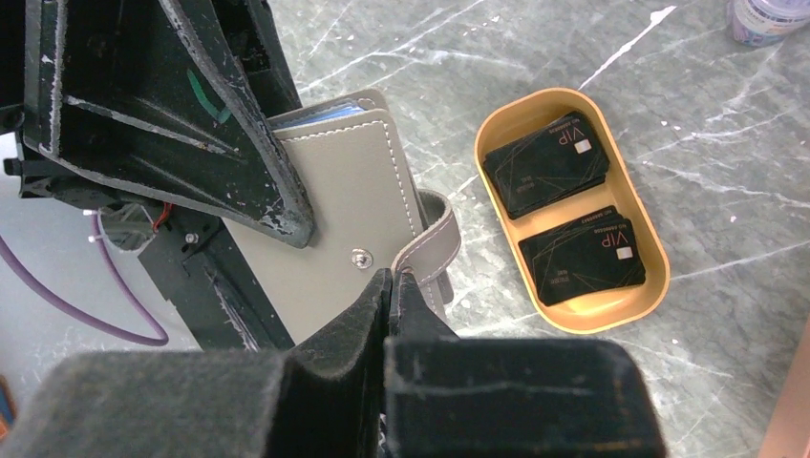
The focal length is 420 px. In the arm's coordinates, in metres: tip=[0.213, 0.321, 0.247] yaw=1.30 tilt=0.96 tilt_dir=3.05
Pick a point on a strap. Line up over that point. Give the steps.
Strap: at (429, 253)
Spot straight below the gripper: (474, 264)
Gap right in the picture ≈ 0.011 m, after correcting for the viewing angle (in raw pixels, the point is left of the landing spot)
Gap up in the picture ≈ 0.009 m
Picture right, in the arm's axes = (cos(yaw), sin(yaw)) = (cos(1.30), sin(1.30)) = (0.267, 0.964)
Picture up, in the arm's axes = (-sin(yaw), cos(yaw)) = (-0.964, 0.267)
Move = gap right × picture right + gap up × picture up = 0.011 × (0.267, 0.964) + 0.009 × (-0.964, 0.267) = (-0.006, 0.013) m
New position = tip + move = (0.213, 0.321) + (-0.006, 0.013) = (0.207, 0.334) m
Length of the move = √((-0.006)² + 0.013²) = 0.014 m
Lined up to begin with (within 0.02 m)? 0.014 < 0.02, so yes
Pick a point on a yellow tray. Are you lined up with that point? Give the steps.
Yellow tray: at (594, 312)
Spot straight below the gripper: (474, 264)
Gap right in the picture ≈ 0.100 m
Gap up in the picture ≈ -0.040 m
Picture right, in the arm's axes = (cos(yaw), sin(yaw)) = (cos(1.30), sin(1.30)) = (0.267, 0.964)
Picture up, in the arm's axes = (-sin(yaw), cos(yaw)) = (-0.964, 0.267)
Move = gap right × picture right + gap up × picture up = 0.100 × (0.267, 0.964) + (-0.040) × (-0.964, 0.267) = (0.065, 0.086) m
New position = tip + move = (0.213, 0.321) + (0.065, 0.086) = (0.278, 0.407) m
Length of the move = √(0.065² + 0.086²) = 0.108 m
Lined up (within 0.02 m)? 0.108 ≥ 0.02, so no
